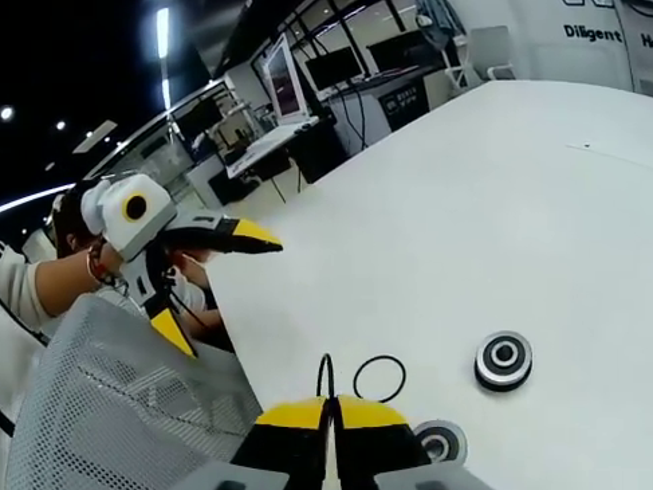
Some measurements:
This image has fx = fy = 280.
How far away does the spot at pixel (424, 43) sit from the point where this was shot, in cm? ~191.9 cm
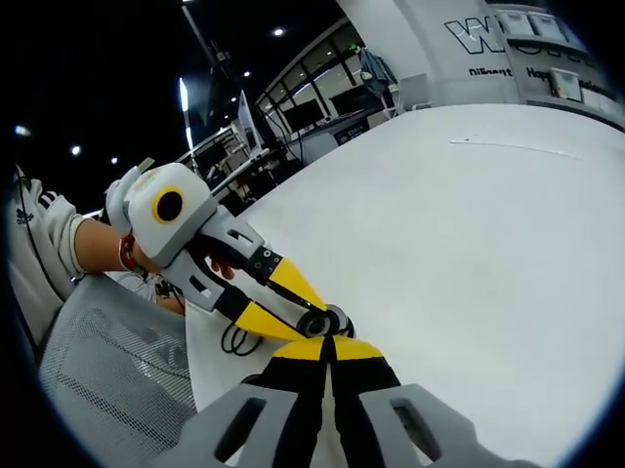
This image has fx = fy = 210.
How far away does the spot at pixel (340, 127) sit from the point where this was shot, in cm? ~191.1 cm
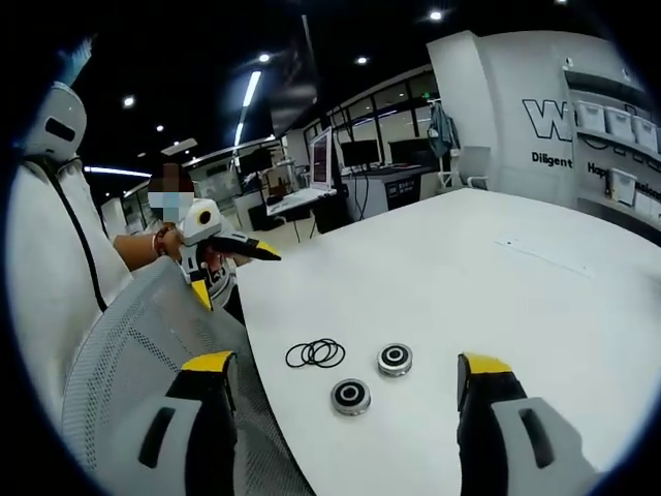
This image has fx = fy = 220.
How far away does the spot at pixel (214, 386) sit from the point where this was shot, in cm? ~9.1 cm
